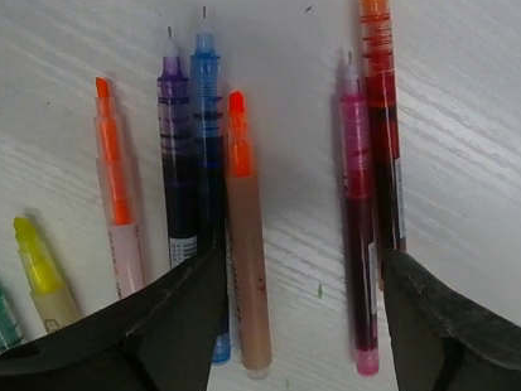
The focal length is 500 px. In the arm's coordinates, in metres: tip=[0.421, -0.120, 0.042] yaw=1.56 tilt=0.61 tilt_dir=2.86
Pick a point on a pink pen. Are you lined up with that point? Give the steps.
Pink pen: at (361, 264)
Where the gripper would land if lowered straight down: (291, 230)
Error right in the image ≈ 0.023 m
Error up in the image ≈ -0.013 m
Image right, in the arm's axes = (cos(yaw), sin(yaw)) = (cos(1.56), sin(1.56)) = (0.011, 1.000)
Image up, in the arm's axes = (-sin(yaw), cos(yaw)) = (-1.000, 0.011)
Move = error right × image right + error up × image up = 0.023 × (0.011, 1.000) + (-0.013) × (-1.000, 0.011) = (0.013, 0.023) m
Goal = tip + move = (0.421, -0.120) + (0.013, 0.023) = (0.434, -0.097) m
Length of the move = √(0.013² + 0.023²) = 0.026 m
Lined up (within 0.02 m)? 0.026 ≥ 0.02, so no
